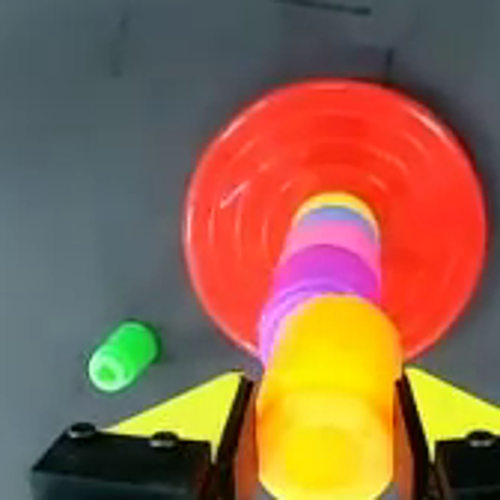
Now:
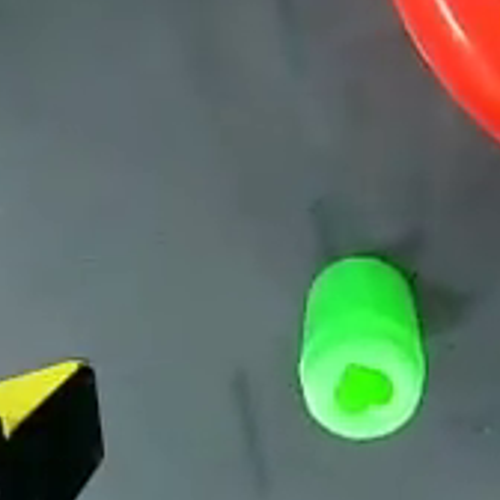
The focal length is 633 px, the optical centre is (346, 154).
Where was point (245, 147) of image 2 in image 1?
[115, 268]
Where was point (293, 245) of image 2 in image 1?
[121, 312]
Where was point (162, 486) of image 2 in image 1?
[38, 386]
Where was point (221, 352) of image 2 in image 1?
[82, 341]
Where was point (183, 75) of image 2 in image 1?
[100, 230]
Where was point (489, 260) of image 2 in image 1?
[194, 350]
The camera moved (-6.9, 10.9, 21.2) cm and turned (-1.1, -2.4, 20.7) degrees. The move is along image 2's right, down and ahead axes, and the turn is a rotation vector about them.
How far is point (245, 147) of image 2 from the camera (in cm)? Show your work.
Match in image 1: (115, 268)
Lens distortion: too large to triangulate
Depth ≈ 16.2 cm
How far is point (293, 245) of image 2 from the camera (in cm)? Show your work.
Match in image 1: (121, 312)
Lens distortion: too large to triangulate
Depth ≈ 16.3 cm
